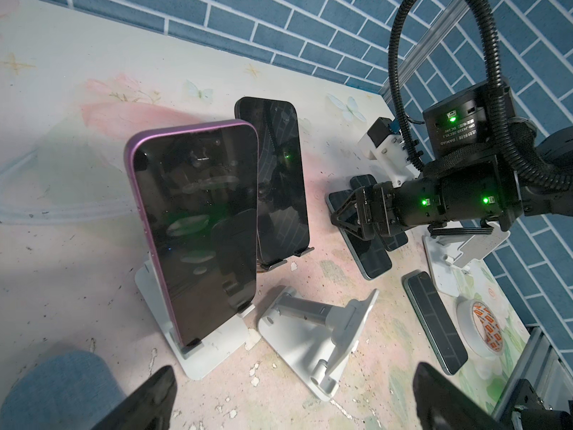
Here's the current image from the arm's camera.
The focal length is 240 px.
Question: Which would a tape measure from the camera show a bigger reading for, the black phone near <272, 115> or the purple-edged phone near <191, 166>?
A. the purple-edged phone
B. the black phone
Answer: B

Question: Would the black phone near <272, 115> need a longer hook than the purple-edged phone near <191, 166> to pull it in to the camera?
A. no
B. yes
Answer: B

Question: Splitting the image down the middle, would the left piece hold less or more of the purple-edged phone near <191, 166> than the right piece?
A. less
B. more
Answer: B

